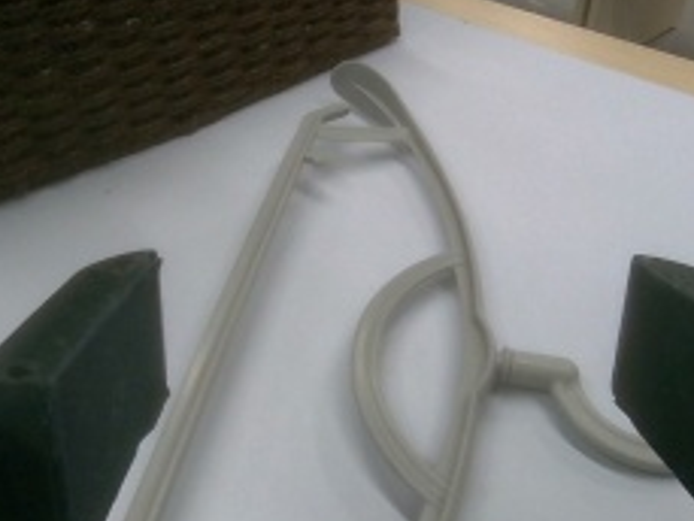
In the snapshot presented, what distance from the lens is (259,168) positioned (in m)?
0.358

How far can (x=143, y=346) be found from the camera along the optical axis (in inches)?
3.61

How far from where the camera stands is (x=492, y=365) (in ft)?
0.784

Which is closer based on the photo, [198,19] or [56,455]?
[56,455]

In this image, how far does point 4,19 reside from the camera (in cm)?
29.4

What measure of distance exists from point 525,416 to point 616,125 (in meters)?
0.219

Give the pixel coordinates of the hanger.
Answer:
[447, 277]

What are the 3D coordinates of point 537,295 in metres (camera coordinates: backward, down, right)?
(-0.280, 0.015, 0.080)

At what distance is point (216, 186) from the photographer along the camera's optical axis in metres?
0.346

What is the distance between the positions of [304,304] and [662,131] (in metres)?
0.237

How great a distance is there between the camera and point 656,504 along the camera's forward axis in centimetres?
20.8

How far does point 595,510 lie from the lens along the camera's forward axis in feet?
0.682

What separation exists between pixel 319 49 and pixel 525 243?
0.208 m

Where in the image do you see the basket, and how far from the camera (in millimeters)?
(68, 65), 322 millimeters

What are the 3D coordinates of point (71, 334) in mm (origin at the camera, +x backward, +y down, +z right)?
(-75, 8, -32)

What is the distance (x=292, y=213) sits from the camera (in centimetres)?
32.7

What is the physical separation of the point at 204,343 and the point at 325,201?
10.8 centimetres

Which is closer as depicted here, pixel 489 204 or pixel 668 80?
pixel 489 204

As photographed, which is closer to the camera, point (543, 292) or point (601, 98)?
point (543, 292)
